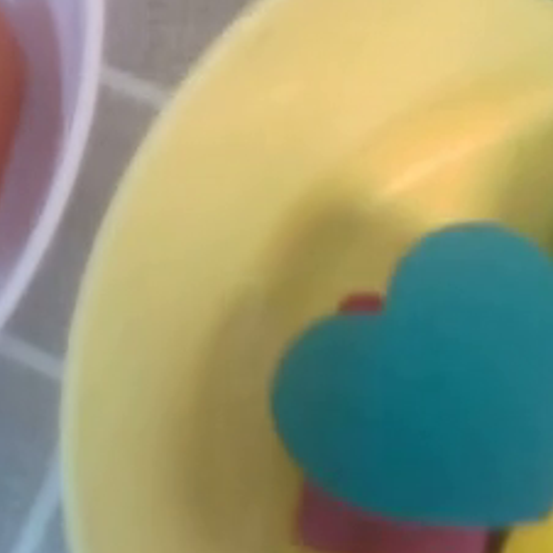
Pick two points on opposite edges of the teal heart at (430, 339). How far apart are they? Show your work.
Real span ≈ 3.3 cm
Endpoints: (416, 521), (440, 231)
Span in pixels = √((440 − 416)² + (521 − 231)²) = 291 px
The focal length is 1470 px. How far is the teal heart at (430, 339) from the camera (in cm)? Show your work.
Depth = focal length × real span ÷ span in pixels = 1470 × 3.3 ÷ 291 = 16.7 cm
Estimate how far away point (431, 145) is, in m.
0.19
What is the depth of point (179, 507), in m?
0.17
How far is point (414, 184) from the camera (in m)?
0.19
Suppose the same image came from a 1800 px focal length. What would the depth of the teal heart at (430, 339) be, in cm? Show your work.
Depth = focal length × real span ÷ span in pixels = 1800 × 3.3 ÷ 291 = 20.4 cm
